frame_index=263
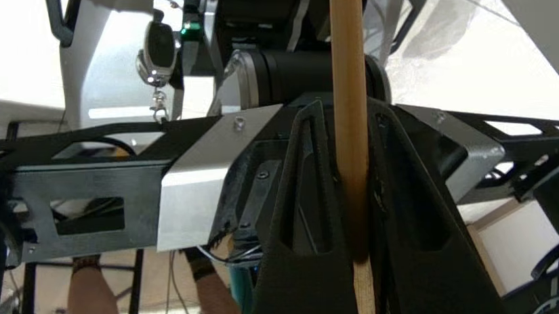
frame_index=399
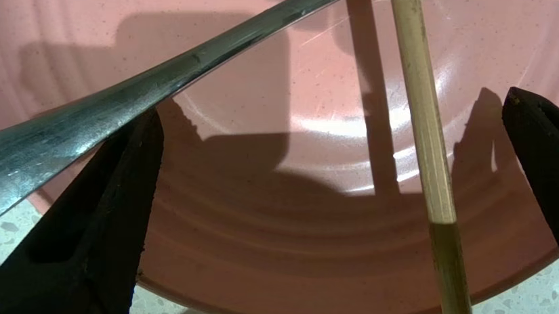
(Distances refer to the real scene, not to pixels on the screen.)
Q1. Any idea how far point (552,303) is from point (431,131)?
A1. ~7.6 cm

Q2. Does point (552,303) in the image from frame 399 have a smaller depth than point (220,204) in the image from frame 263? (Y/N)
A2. Y

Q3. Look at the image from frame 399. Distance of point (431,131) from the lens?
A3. ~10.2 cm

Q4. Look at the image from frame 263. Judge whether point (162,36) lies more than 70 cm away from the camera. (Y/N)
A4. N

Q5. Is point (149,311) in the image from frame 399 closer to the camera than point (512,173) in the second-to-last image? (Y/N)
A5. Y

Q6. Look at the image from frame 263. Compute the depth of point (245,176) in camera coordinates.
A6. ~39.9 cm

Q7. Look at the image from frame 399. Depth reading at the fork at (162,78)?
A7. ~11.3 cm

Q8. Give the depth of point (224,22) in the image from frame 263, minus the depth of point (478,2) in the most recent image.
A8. 56.6 cm

